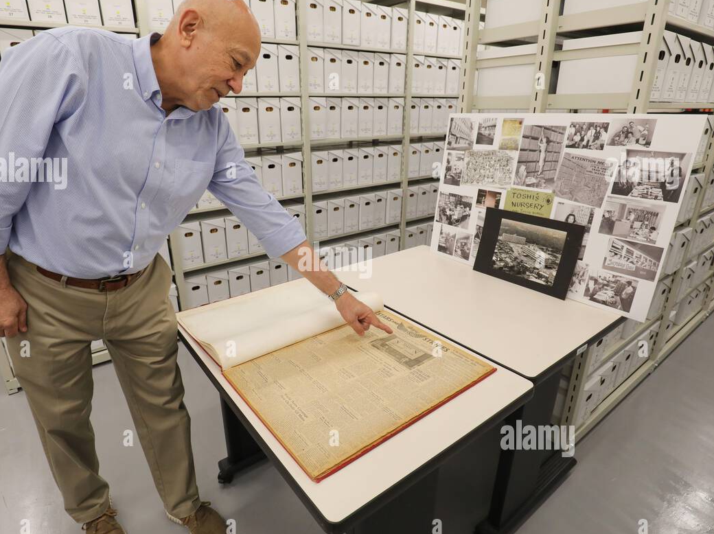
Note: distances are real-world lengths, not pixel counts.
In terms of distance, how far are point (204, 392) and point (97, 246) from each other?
56.2 inches

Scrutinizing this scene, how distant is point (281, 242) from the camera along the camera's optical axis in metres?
1.24

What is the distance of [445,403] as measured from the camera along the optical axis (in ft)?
2.90

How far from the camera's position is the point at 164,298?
119 cm

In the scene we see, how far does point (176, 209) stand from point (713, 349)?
10.0 ft

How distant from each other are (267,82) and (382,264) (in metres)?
1.56

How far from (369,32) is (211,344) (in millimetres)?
2651

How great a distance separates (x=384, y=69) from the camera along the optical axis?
10.3 ft

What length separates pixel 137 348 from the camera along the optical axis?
3.81ft

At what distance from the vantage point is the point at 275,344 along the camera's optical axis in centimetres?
105

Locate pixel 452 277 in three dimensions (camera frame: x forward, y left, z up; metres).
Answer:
(1.55, -0.33, -0.04)

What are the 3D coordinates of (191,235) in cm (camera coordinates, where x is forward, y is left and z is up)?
(252, 97, 18)

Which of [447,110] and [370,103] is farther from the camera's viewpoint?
[447,110]

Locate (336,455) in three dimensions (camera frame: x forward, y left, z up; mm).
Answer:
(724, 35, -319)

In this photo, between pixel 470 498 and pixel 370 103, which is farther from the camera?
pixel 370 103

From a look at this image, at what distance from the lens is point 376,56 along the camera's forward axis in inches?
121

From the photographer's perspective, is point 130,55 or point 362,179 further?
point 362,179

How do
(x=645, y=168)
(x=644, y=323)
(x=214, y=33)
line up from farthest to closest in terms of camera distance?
(x=644, y=323)
(x=645, y=168)
(x=214, y=33)

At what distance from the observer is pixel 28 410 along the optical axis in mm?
1997

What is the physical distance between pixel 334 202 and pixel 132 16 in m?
1.54

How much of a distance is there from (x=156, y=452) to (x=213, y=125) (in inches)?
38.3

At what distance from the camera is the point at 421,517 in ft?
3.42

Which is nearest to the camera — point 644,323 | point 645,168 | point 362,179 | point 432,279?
point 645,168
